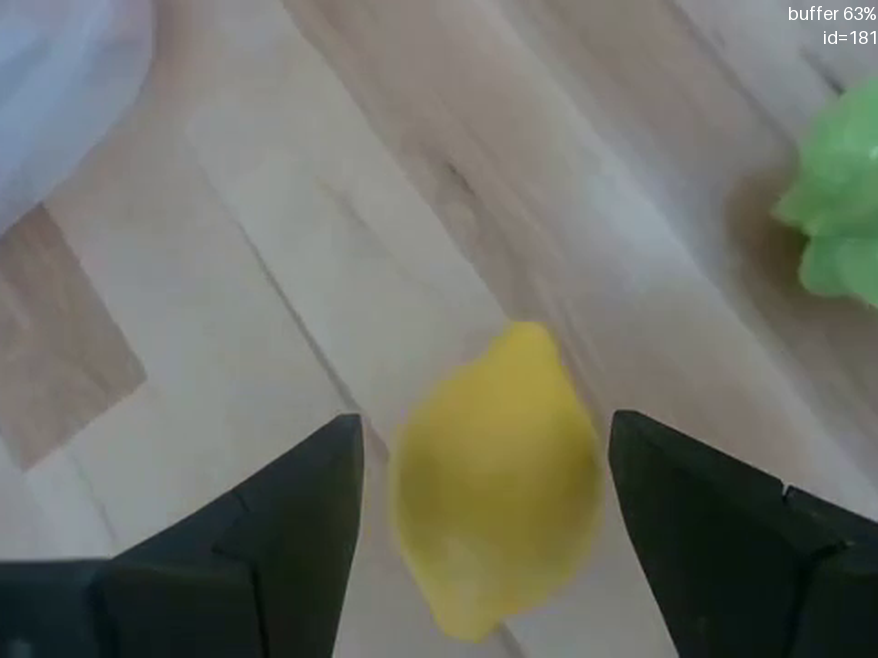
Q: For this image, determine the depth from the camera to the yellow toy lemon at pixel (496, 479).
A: 11cm
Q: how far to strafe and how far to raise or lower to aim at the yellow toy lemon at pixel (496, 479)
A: 0cm right, 1cm down
